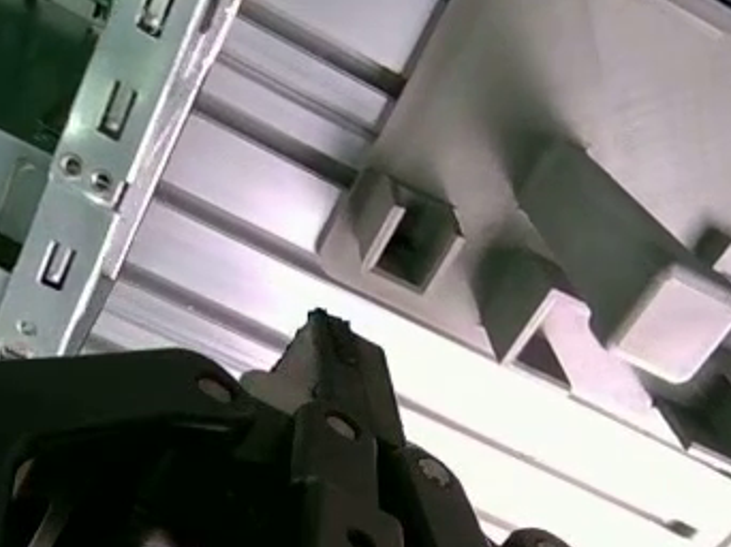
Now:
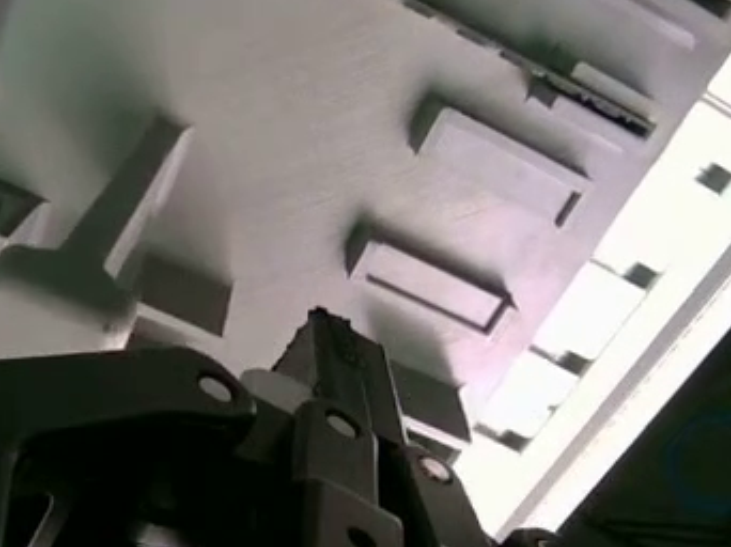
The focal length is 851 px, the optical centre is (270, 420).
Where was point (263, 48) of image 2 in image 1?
[665, 84]
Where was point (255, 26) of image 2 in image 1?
[662, 67]
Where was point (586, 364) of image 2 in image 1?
out of view
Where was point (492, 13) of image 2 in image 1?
out of view
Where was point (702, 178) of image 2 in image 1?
out of view
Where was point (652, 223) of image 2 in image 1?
out of view
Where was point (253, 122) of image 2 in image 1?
[643, 144]
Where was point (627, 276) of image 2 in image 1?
out of view
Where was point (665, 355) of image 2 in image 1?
out of view
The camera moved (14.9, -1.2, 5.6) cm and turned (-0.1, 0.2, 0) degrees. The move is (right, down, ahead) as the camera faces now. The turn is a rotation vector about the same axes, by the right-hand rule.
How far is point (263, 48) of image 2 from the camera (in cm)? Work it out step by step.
Match in image 1: (665, 84)
Lens distortion: small
Without the rotation = (665, 84) rotated by (0.1, -0.2, 0) degrees = (662, 83)
Parallax in x = 662 - 263 = 399 px
Pixels from centre = 662 - 270 = 392 px
Depth = (focal length * move right - pixels from centre * move ahead) / parallax = (851 * 14.9 - 392 * 5.6) / 399 = (12679.9 - 2195.2) / 399 = 10484.7 / 399 = 26.3 cm
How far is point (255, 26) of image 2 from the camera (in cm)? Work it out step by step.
Match in image 1: (662, 67)
Lens distortion: small
Without the rotation = (662, 67) rotated by (0.1, -0.2, 0) degrees = (659, 66)
Parallax in x = 659 - 255 = 404 px
Pixels from centre = 659 - 270 = 389 px
Depth = (focal length * move right - pixels from centre * move ahead) / parallax = (851 * 14.9 - 389 * 5.6) / 404 = (12679.9 - 2178.4) / 404 = 10501.5 / 404 = 26.0 cm
